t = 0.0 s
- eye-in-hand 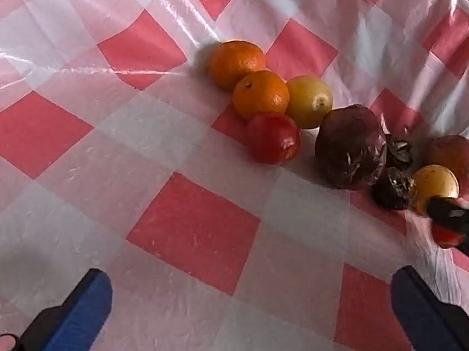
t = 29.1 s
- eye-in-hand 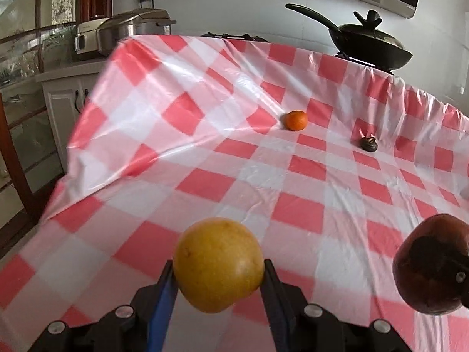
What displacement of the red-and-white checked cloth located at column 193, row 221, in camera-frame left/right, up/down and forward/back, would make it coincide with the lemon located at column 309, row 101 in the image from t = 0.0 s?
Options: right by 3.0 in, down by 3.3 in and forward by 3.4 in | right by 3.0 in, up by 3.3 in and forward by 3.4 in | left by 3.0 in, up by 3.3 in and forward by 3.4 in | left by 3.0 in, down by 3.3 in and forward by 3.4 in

right by 3.0 in, up by 3.3 in and forward by 3.4 in

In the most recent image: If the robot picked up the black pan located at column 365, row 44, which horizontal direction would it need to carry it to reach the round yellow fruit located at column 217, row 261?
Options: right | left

left

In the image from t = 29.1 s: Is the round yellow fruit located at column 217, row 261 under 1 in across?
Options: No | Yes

No

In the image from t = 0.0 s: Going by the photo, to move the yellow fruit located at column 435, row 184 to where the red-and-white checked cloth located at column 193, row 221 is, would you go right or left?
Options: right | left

left

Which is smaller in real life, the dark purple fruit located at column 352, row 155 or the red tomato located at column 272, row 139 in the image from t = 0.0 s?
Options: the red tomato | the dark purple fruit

the red tomato

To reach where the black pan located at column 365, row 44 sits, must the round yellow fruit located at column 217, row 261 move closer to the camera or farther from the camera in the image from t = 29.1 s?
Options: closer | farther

farther

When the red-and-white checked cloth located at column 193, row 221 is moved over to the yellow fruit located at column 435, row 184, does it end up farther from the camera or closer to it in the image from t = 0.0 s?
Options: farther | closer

farther

